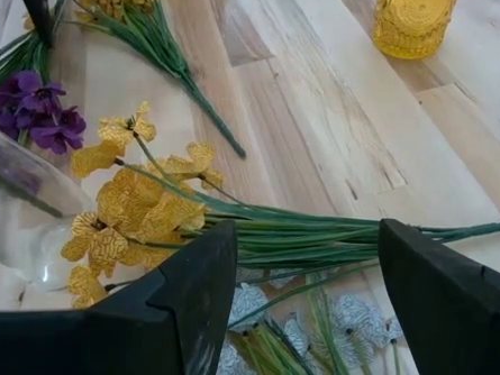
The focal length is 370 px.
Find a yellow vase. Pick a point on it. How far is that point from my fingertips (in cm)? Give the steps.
Where the fingertips would meet: pixel (306, 236), depth ≈ 10.9 cm
Yellow vase: pixel (421, 11), depth ≈ 29.4 cm
Forward = object depth - fingertip depth = 29.4 - 10.9 = 18.5 cm
Right of the fingertips ≈ 11.2 cm
Down from the fingertips ≈ -15.1 cm
Straight-line distance = √(forward² + right² + down²) = √(18.5² + 11.2² + (-15.1)²) = 26.4 cm
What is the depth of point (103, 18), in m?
0.376
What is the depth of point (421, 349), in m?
0.081
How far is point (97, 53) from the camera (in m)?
0.366
